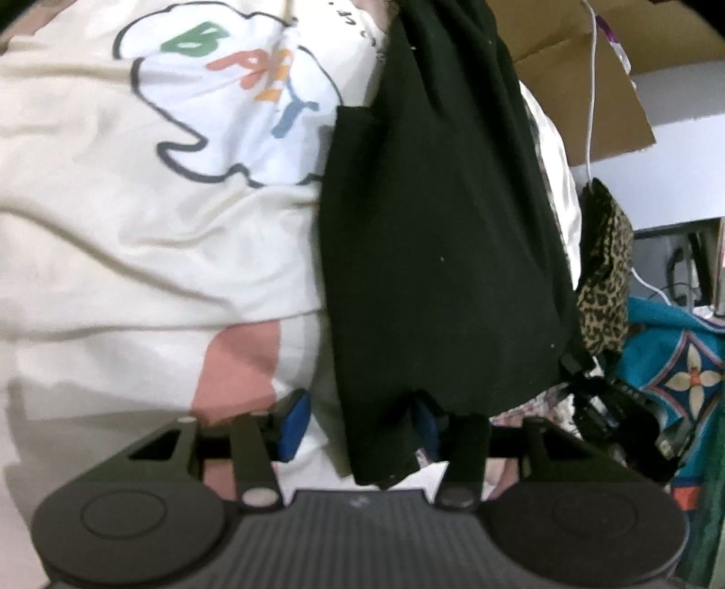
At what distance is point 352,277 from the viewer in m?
0.167

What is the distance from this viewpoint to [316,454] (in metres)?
0.158

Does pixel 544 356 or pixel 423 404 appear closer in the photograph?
pixel 423 404

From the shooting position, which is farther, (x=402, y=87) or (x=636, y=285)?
(x=636, y=285)

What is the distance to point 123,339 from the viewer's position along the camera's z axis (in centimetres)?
10.7

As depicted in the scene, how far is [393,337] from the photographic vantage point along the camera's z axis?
179 mm

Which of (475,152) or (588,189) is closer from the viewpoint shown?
(475,152)

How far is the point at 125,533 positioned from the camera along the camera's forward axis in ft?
0.127

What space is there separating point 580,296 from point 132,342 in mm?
546

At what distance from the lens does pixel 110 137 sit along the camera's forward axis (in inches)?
3.88

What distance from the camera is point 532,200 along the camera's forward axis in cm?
29.1

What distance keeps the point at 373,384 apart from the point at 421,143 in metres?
0.159

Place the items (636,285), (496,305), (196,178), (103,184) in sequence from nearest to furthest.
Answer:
(103,184)
(196,178)
(496,305)
(636,285)

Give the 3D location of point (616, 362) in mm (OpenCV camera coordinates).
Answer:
(516, 91, 531)

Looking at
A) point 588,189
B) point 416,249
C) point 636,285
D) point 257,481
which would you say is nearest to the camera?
point 257,481

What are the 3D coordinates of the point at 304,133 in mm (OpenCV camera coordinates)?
(-31, -101, 163)

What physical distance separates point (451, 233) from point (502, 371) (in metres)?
0.122

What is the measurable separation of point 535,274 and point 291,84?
0.282 meters

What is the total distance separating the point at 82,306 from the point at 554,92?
2.309ft

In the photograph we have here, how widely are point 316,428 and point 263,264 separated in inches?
3.27

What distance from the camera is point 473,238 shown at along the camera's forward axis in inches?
9.13

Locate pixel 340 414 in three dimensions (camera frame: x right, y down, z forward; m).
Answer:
(-0.011, 0.050, 0.169)

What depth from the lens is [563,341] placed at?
0.366m
